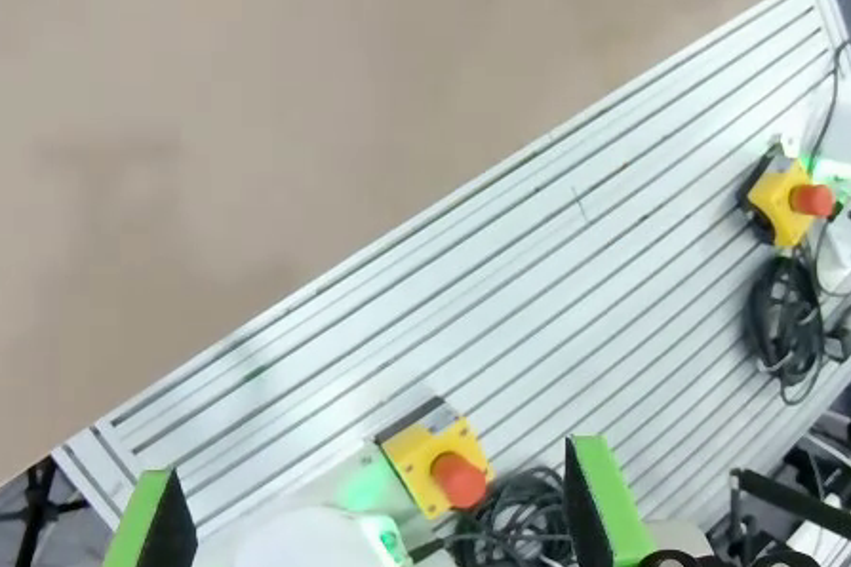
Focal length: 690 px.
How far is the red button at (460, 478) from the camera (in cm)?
58.3
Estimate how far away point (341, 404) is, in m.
0.607
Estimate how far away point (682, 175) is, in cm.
68.5
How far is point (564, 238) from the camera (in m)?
0.650
